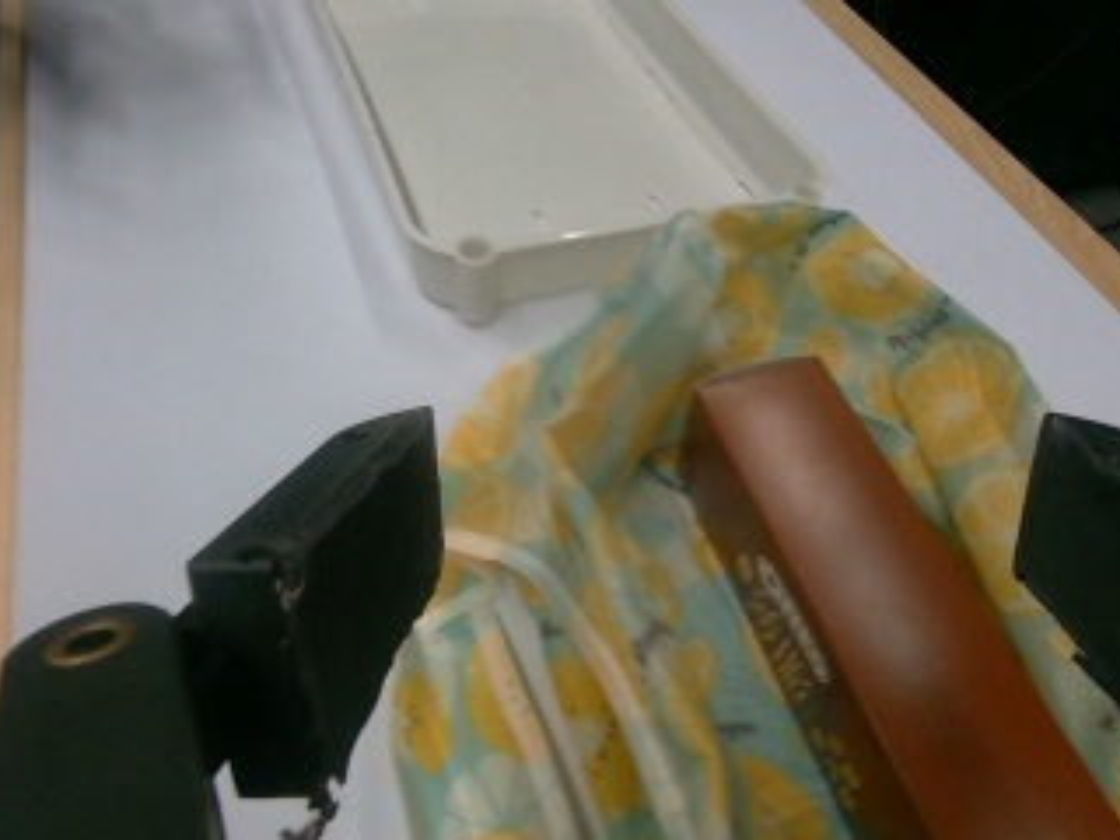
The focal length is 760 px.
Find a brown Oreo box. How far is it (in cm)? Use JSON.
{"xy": [946, 757], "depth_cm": 19.1}
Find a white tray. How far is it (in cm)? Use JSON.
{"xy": [565, 124], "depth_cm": 42.5}
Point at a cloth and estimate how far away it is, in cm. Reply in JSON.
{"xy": [596, 722], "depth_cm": 21.5}
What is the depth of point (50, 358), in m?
0.281
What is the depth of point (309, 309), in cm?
31.7
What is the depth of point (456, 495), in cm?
26.0
